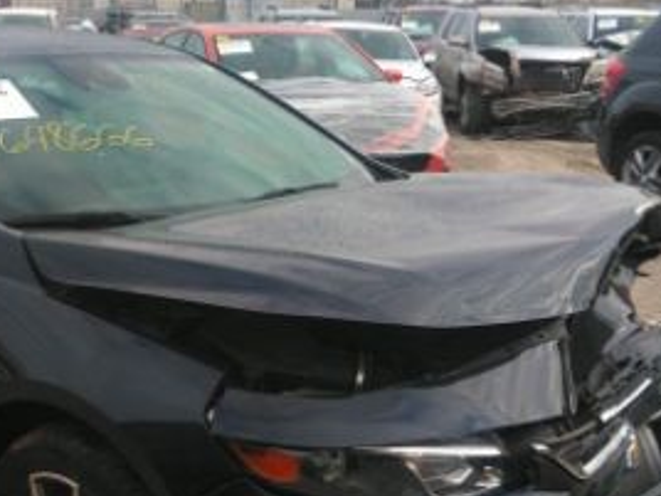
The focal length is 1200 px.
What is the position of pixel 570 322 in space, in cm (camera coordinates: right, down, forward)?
(54, 17, 280)

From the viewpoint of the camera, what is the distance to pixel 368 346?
243 centimetres

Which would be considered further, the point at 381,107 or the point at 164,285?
the point at 381,107

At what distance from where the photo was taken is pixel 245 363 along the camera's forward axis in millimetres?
2473

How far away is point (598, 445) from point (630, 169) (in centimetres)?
739

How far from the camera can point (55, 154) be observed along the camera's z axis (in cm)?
336

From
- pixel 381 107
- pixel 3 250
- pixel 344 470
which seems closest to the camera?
pixel 344 470

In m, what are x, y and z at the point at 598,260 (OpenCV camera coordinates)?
(0.58, 0.03, 2.73)

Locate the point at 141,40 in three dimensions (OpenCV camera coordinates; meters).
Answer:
(-0.71, -0.78, 4.50)

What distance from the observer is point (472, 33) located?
1908cm

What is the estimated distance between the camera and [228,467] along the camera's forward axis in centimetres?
240

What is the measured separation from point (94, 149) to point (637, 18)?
26.8 meters

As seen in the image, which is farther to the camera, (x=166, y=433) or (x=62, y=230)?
(x=62, y=230)

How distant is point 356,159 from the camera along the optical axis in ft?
13.9

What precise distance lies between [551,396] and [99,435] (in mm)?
980

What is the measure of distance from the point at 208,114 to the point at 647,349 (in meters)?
1.59

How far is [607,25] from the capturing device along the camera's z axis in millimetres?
27986

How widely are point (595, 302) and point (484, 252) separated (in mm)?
376

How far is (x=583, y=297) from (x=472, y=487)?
1.60ft

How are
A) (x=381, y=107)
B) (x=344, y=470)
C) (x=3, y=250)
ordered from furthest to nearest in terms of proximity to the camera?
(x=381, y=107) → (x=3, y=250) → (x=344, y=470)

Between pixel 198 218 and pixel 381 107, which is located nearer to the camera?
pixel 198 218

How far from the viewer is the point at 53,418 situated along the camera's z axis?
2.76 meters

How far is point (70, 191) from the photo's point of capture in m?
3.22
